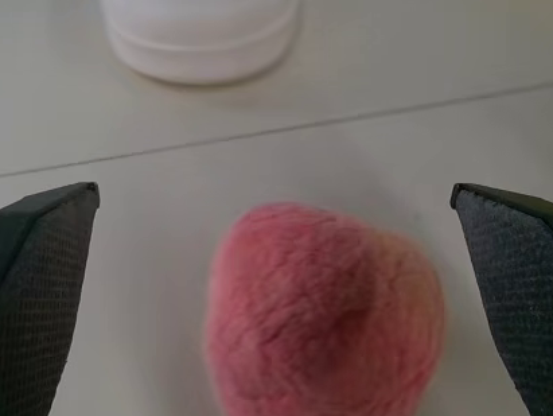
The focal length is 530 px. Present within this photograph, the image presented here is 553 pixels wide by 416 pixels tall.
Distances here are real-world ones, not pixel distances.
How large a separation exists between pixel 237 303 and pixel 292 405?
0.03 metres

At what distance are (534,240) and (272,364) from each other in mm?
64

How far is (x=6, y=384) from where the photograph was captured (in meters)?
0.06

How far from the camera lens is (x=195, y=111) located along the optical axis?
0.752 feet

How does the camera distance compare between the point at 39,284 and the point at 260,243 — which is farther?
the point at 260,243

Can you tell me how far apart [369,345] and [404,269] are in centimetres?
2.0

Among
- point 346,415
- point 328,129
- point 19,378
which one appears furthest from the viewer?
point 328,129

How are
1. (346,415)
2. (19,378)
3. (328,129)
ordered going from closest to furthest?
(19,378) → (346,415) → (328,129)

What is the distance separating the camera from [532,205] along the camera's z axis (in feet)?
0.28

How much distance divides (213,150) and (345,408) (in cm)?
12.2

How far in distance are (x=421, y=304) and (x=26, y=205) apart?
9.1cm

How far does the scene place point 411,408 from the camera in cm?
12.9

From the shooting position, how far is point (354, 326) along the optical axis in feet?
0.41

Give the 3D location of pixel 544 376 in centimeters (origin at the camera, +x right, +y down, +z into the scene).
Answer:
(3.8, 2.4, 8.0)

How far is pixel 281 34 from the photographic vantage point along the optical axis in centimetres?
24.2

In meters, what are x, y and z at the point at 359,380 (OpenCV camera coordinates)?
(0.018, 0.038, 0.122)

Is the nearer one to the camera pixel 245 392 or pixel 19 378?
pixel 19 378

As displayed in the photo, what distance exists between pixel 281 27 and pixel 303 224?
137 mm

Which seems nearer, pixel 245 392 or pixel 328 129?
pixel 245 392

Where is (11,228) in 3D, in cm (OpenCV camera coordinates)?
(-3.6, 0.3, 7.0)

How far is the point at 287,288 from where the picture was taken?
4.87 inches

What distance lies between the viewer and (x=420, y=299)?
0.13m

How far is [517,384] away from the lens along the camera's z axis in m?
0.09
